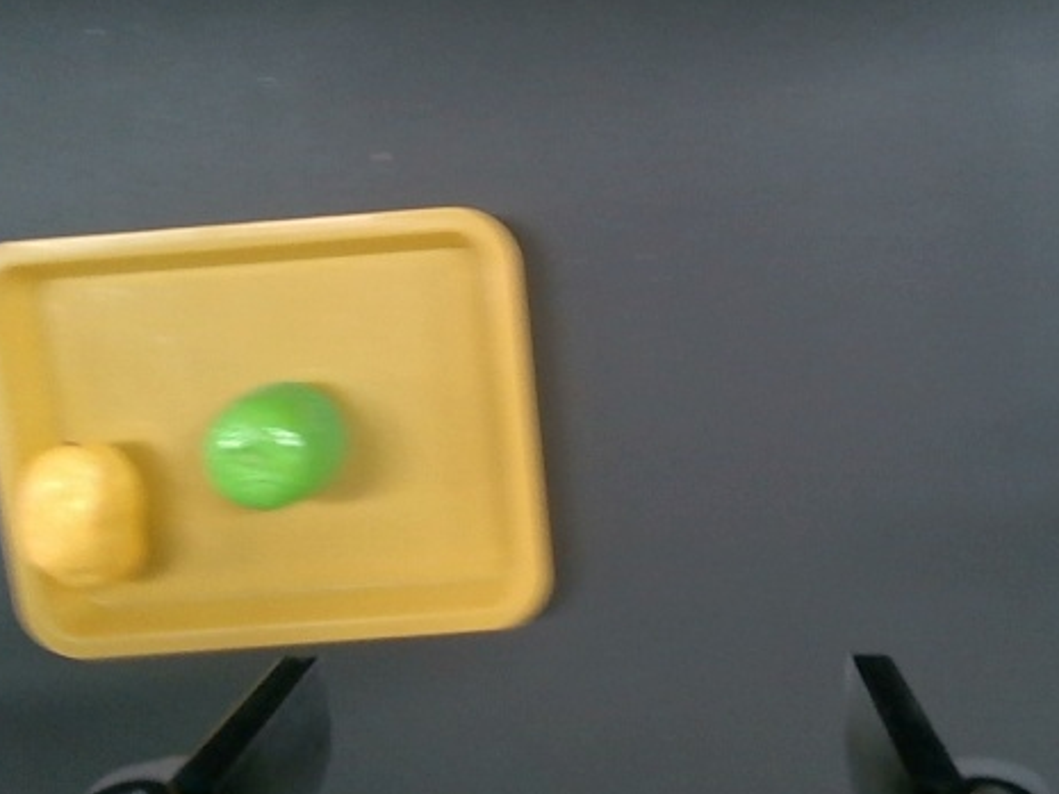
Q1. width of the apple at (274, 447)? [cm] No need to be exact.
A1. 8 centimeters

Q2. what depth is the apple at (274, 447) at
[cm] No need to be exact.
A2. 51 centimeters

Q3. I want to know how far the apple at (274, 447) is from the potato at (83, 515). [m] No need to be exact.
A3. 0.13 meters

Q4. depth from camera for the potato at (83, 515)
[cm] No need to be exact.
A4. 52 centimeters

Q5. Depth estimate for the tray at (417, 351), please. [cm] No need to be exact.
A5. 56 centimeters

